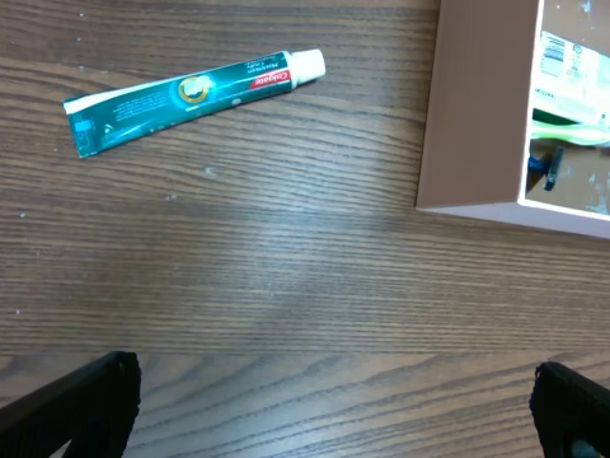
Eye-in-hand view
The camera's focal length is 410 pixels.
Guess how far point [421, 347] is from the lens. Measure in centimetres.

27.7

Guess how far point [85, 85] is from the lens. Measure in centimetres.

24.0

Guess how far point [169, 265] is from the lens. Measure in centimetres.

24.9

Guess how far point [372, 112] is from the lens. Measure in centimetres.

27.0

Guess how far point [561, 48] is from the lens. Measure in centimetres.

25.9

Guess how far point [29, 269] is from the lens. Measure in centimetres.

23.6

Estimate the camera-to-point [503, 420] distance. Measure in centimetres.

28.8

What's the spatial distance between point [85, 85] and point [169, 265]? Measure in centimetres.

11.1

